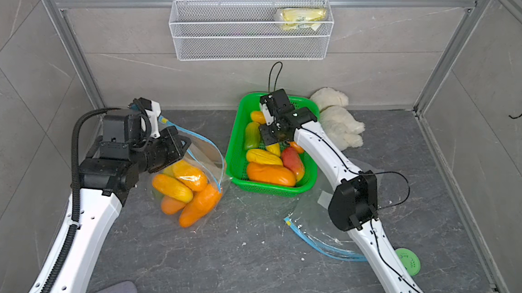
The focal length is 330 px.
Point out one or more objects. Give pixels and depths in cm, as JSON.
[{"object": "yellow sponge in wire basket", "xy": [290, 18], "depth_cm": 86.9}]
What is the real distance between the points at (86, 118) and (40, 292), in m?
0.293
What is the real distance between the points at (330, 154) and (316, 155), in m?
0.034
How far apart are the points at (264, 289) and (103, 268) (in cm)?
42.1
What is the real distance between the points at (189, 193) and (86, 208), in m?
0.416
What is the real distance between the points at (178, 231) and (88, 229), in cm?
49.8
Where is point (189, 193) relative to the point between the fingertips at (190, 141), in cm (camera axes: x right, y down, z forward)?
-2.3, 13.7, 12.4
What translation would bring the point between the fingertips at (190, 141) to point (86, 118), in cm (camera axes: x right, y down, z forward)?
-15.7, -4.4, -16.4
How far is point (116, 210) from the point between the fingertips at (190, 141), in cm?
27.9
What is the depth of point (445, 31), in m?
1.031
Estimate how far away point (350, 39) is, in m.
1.045
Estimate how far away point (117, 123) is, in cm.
54.4
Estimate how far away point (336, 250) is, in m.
0.865
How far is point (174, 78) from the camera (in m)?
1.164
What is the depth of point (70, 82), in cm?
107.4
